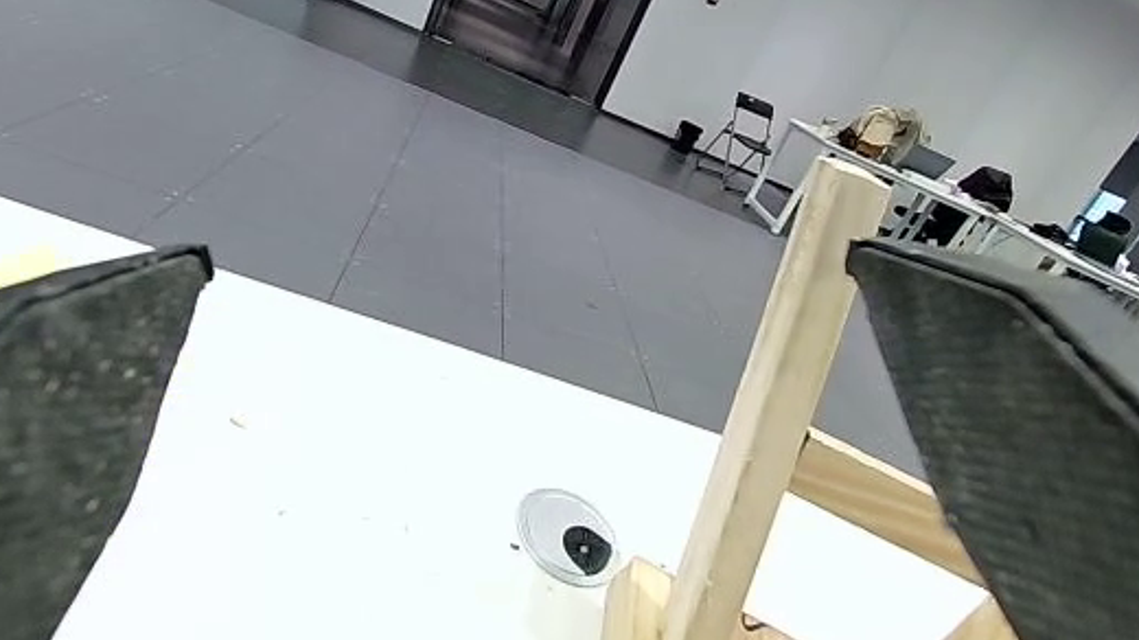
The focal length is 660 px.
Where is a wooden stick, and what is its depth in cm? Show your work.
Position in the image: (787, 393)
Endpoints: (725, 427), (797, 452)
Span in pixels = sqrt((797 - 725)^2 + (452 - 427)^2) = 76 px
Real span: about 2.5 cm
Depth = focal length * real span / span in pixels = 660 * 2.5 / 76 = 21.7 cm
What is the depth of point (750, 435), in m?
0.211
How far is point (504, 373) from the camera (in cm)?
46.6
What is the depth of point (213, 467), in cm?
29.9
